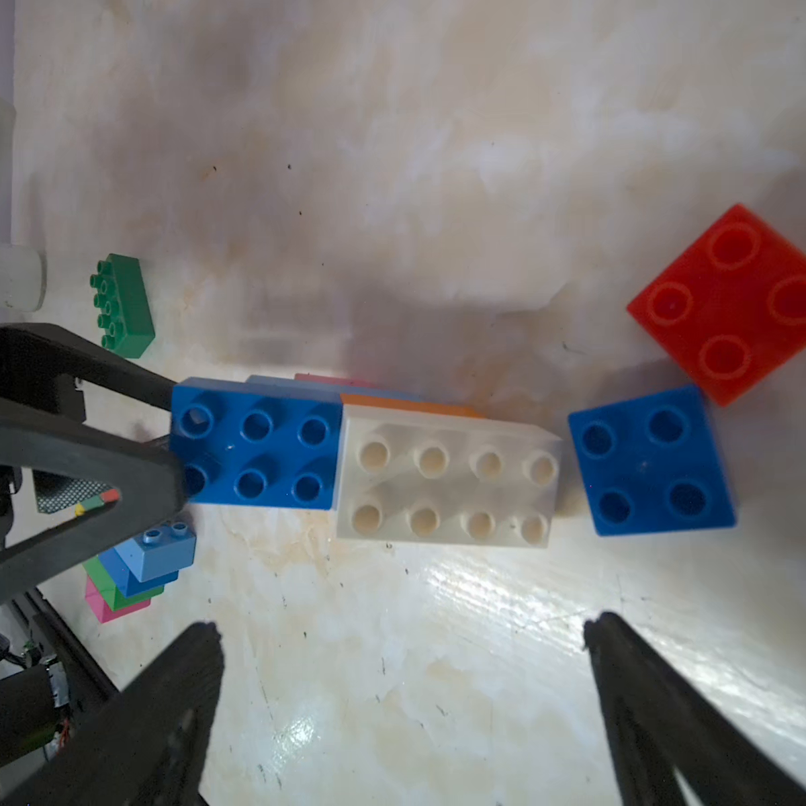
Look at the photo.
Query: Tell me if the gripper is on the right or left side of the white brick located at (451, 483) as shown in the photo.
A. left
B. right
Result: A.
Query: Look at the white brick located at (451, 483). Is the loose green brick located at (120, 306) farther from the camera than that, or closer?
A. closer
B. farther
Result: B.
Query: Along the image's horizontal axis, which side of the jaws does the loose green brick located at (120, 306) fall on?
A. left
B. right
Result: A.
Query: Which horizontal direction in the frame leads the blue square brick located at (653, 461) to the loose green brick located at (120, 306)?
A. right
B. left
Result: B.
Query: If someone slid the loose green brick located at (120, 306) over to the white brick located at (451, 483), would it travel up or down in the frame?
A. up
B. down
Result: B.
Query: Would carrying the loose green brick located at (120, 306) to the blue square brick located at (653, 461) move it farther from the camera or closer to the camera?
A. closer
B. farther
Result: A.
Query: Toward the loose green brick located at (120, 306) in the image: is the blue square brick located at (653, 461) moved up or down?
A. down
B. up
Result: B.
